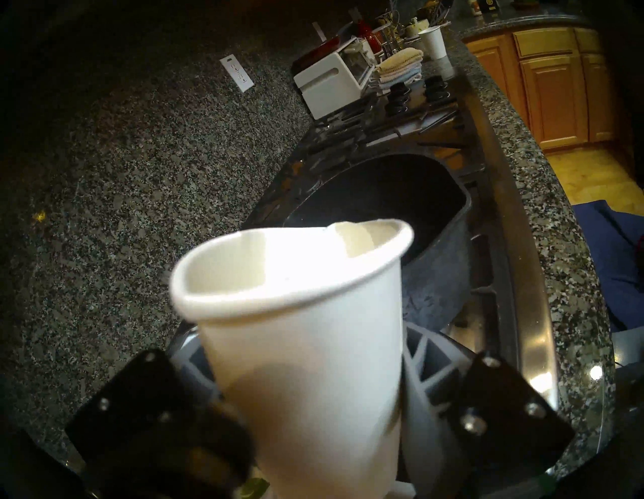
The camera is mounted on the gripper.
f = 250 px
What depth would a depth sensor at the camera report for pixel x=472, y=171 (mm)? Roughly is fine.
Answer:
283
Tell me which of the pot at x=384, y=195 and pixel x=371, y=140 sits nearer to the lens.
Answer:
pot at x=384, y=195
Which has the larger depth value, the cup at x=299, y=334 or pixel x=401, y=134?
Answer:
pixel x=401, y=134
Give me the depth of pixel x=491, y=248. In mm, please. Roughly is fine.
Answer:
206
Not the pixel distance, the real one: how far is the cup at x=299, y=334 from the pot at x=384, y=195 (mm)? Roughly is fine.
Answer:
212
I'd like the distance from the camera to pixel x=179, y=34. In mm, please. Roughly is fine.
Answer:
495
